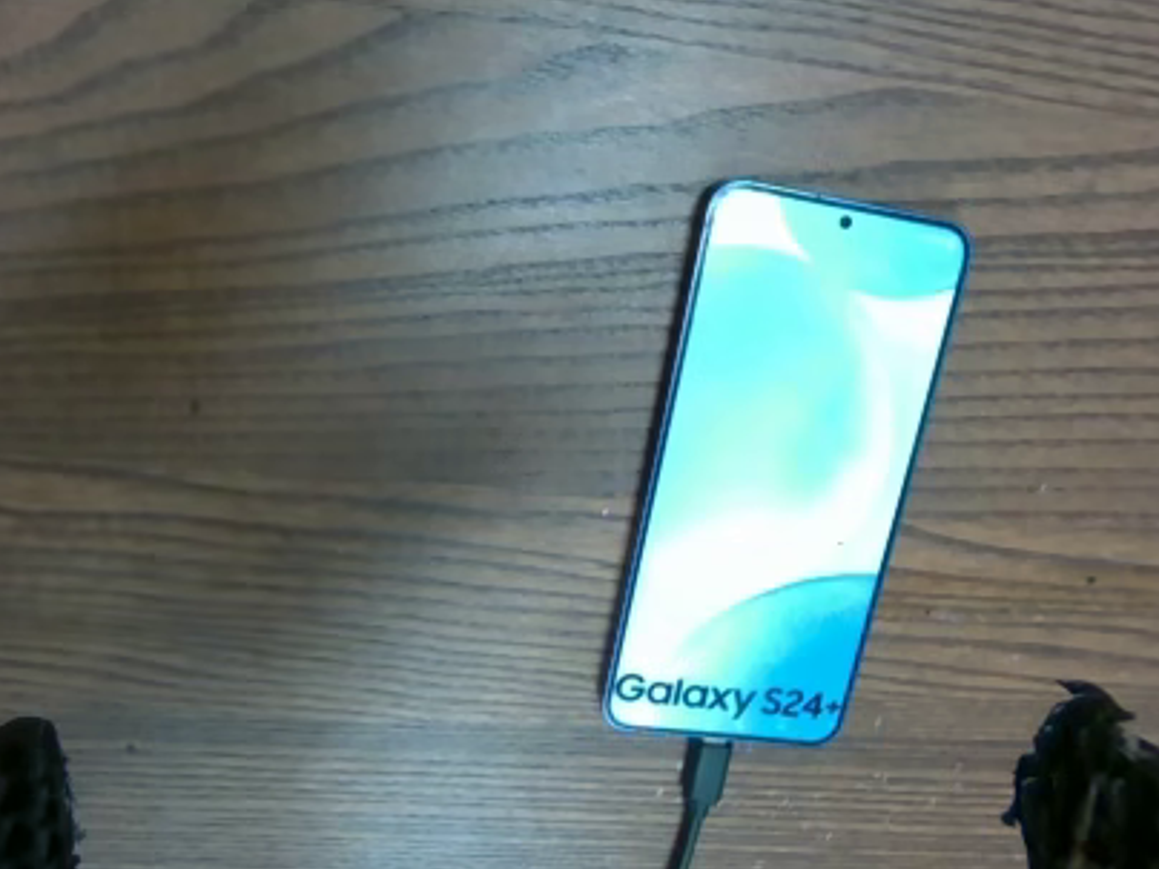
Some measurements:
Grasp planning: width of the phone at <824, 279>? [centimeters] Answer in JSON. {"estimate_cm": 7.4}
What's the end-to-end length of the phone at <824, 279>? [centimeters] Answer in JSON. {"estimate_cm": 15.7}
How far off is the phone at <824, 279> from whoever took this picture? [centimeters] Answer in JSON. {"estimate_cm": 24.7}
